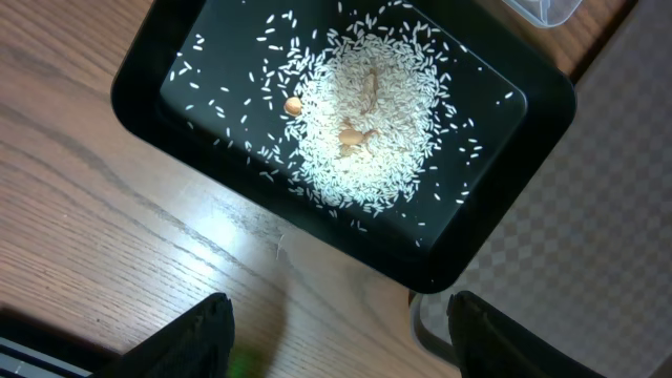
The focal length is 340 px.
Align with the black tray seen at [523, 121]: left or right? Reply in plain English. The answer is right.
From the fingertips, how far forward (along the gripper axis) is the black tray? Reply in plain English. Approximately 0.202 m.
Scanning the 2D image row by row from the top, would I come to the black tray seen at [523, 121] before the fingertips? Yes.
